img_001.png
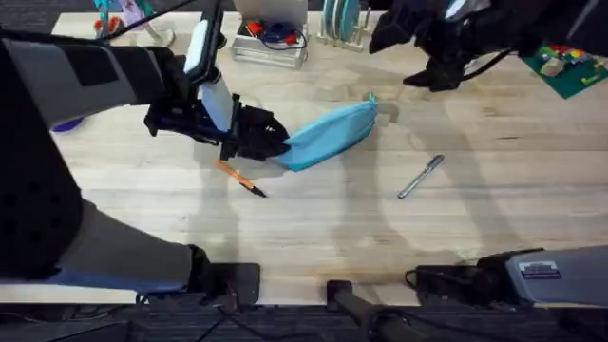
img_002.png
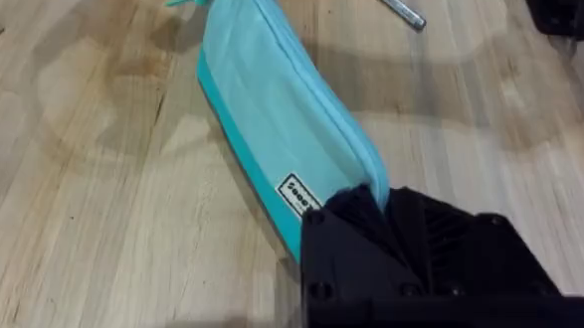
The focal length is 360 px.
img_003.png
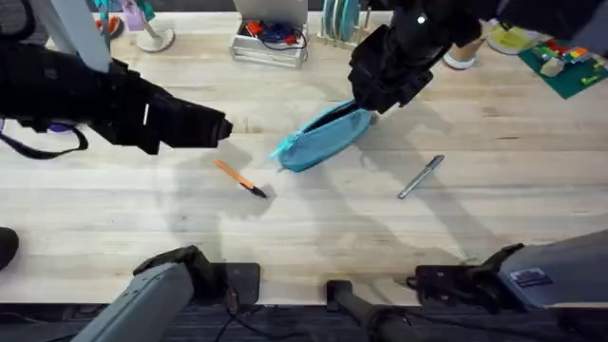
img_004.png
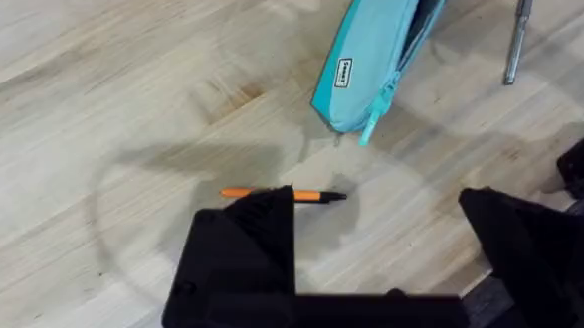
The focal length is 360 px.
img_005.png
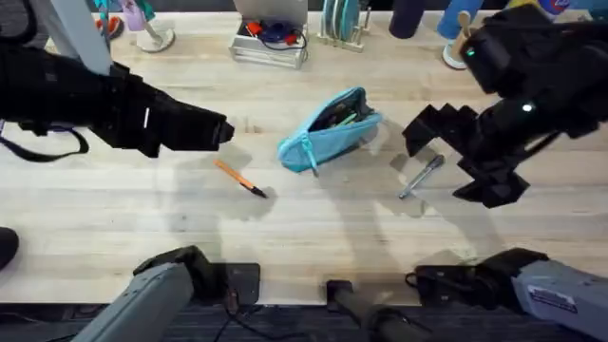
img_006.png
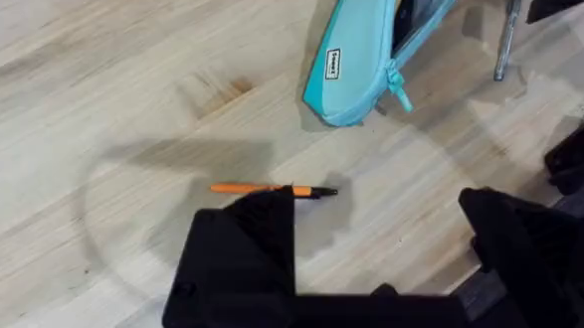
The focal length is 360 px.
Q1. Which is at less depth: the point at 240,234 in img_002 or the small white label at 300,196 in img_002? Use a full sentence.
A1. Of the small white label at 300,196 in img_002 and the point at 240,234 in img_002, the one nearer the lens is the small white label at 300,196 in img_002.

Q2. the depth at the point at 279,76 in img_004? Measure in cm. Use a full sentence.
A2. The point at 279,76 in img_004 sits 42.6cm from the camera.

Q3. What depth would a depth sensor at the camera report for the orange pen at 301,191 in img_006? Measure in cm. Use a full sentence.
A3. From where the picture was taken, the orange pen at 301,191 in img_006 is about 42.1cm away.

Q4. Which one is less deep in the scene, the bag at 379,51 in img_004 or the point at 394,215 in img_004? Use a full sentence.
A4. Weighing the bag at 379,51 in img_004 against the point at 394,215 in img_004 for camera distance, the nearer is the bag at 379,51 in img_004.

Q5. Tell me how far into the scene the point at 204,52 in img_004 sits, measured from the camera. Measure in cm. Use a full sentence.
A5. The distance from the camera to the point at 204,52 in img_004 is 40.7cm.

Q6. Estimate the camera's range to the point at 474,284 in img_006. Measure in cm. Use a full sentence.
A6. The camera is separated from the point at 474,284 in img_006 by 48.6cm.

